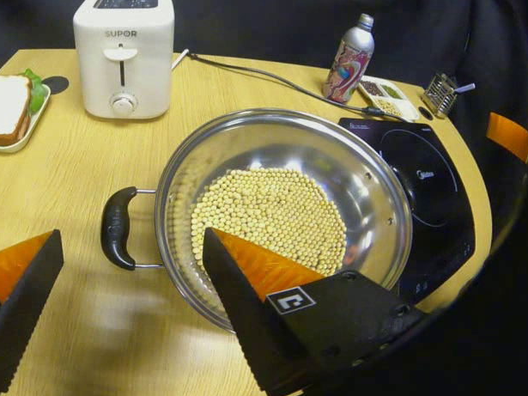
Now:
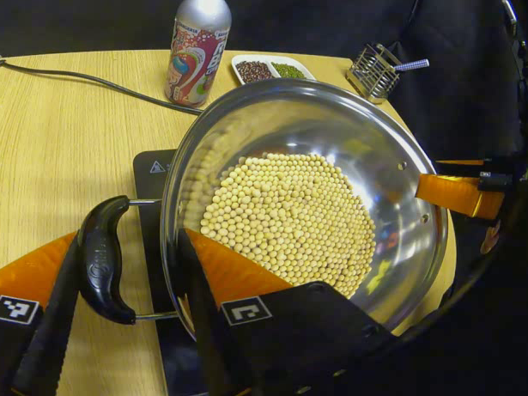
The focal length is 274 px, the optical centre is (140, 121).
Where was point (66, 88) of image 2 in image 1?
[256, 81]
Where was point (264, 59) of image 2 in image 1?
[373, 80]
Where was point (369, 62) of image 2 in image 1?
[437, 86]
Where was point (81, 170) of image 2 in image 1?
hidden
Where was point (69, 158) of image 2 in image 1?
hidden
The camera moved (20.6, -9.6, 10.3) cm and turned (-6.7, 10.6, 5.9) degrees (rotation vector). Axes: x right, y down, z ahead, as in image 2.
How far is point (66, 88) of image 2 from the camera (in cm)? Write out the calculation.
Same point in image 1: (256, 81)
Lens distortion: too large to triangulate
Depth ≈ 35.4 cm
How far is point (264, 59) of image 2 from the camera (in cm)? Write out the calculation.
Same point in image 1: (373, 80)
Lens distortion: too large to triangulate
Depth ≈ 40.4 cm
